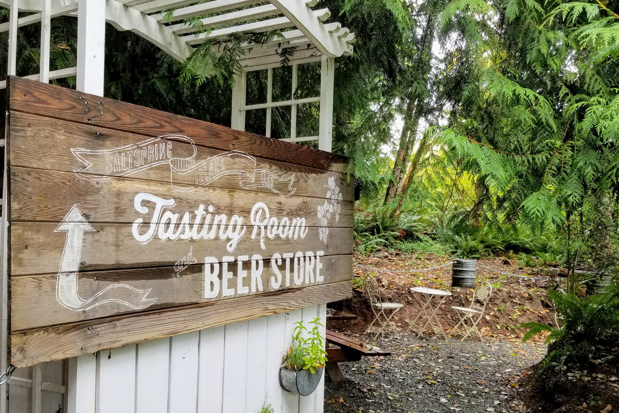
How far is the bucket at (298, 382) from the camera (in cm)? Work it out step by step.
Endpoints: (279, 373), (322, 374)
Real size ≈ 21.1 cm
Size in pixels = sqrt((322 - 279)^2 + (374 - 373)^2) = 43 px
Focal length ≈ 580 px
Distance = focal length * real size / size in pixels = 580 * 21.1 / 43 = 284.6 cm
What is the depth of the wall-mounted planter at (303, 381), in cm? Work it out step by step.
Endpoints: (279, 373), (322, 375)
Real size ≈ 21.0 cm
Size in pixels = sqrt((322 - 279)^2 + (375 - 373)^2) = 43 px
Distance = focal length * real size / size in pixels = 580 * 21.0 / 43 = 283.3 cm
